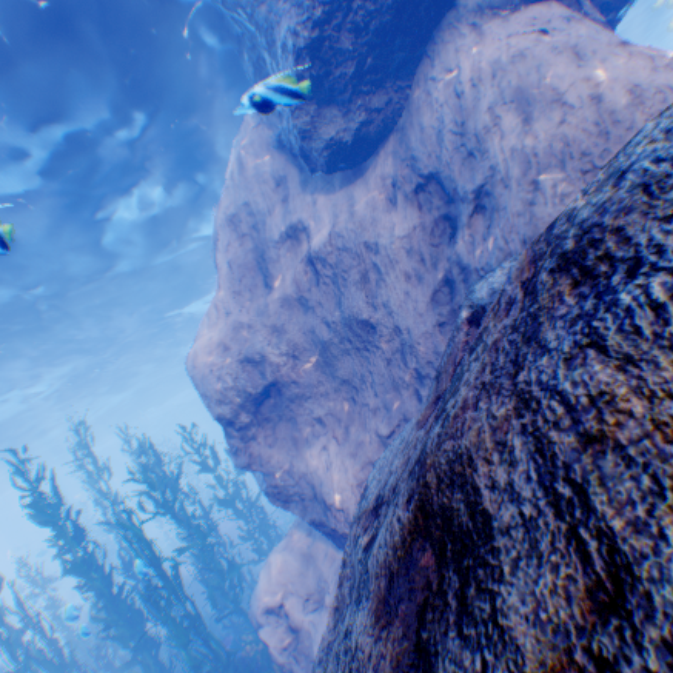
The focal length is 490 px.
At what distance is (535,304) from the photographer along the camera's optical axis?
184 centimetres

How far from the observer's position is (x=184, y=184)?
15.6 metres

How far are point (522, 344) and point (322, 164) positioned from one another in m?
7.20

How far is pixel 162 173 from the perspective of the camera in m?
14.4

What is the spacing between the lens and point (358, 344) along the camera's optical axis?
8202 millimetres

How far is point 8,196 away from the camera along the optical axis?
11.7 m

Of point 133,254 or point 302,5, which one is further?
point 133,254

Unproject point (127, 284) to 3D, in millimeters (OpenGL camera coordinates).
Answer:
(-8311, 2095, -20323)

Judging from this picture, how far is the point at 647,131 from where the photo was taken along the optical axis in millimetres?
1925

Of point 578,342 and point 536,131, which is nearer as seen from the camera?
point 578,342

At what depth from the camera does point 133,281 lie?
66.9ft

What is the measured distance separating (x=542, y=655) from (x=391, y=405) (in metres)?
6.79

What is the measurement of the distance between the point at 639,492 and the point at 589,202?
1335mm

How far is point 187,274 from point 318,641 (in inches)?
725

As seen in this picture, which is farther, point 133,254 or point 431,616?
point 133,254

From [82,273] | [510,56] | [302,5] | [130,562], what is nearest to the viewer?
[510,56]

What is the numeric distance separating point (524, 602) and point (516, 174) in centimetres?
528

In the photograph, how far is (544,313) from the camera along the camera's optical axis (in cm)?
171

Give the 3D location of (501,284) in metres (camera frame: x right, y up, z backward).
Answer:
(1.18, 0.37, -3.44)

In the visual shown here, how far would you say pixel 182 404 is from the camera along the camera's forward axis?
7400 centimetres

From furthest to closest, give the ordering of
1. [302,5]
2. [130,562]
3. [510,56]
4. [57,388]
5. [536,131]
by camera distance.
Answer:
[57,388], [130,562], [302,5], [510,56], [536,131]

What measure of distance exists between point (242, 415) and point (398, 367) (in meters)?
3.17

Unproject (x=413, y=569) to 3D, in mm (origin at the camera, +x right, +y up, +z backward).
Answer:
(296, -880, -1842)
